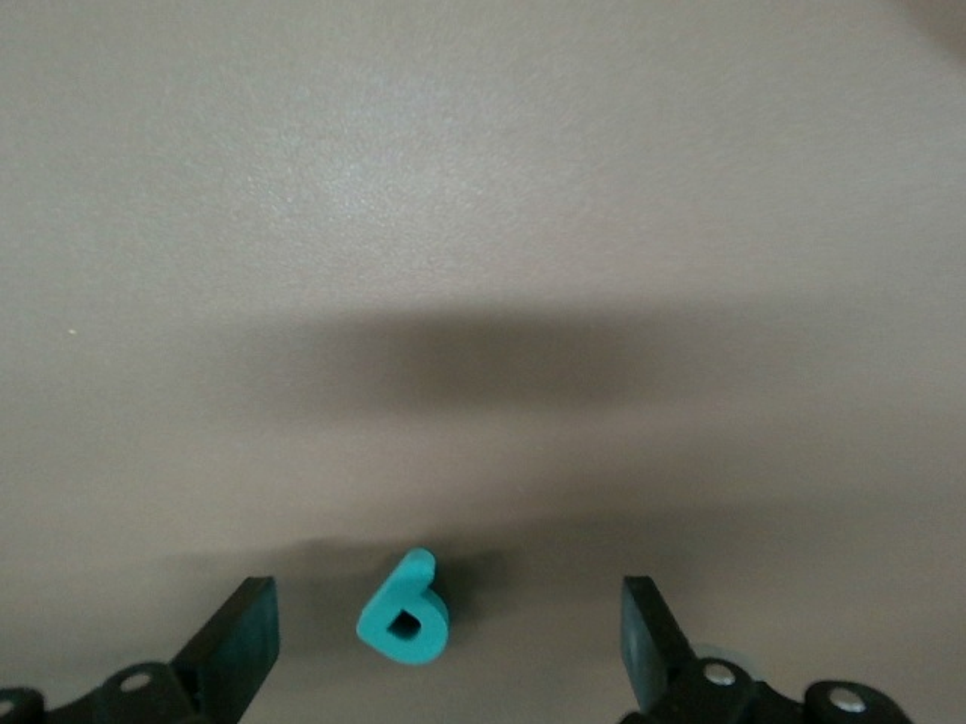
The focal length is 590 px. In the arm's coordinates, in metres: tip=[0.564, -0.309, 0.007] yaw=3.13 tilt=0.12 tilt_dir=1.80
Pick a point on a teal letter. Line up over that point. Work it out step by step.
Teal letter: pixel (406, 619)
Spot straight below the gripper: (452, 556)
Error right in the image ≈ -0.015 m
Error up in the image ≈ -0.019 m
Image right, in the arm's axes = (cos(yaw), sin(yaw)) = (cos(3.13), sin(3.13)) = (-1.000, 0.012)
Image up, in the arm's axes = (-sin(yaw), cos(yaw)) = (-0.012, -1.000)
Move = error right * image right + error up * image up = -0.015 * (-1.000, 0.012) + (-0.019) * (-0.012, -1.000) = (0.015, 0.019) m
Target = tip + move = (0.564, -0.309) + (0.015, 0.019) = (0.579, -0.290) m
Distance to move = sqrt(0.015^2 + 0.019^2) = 0.024 m
Lined up before the move (within 0.02 m)? 0.024 >= 0.02, so no
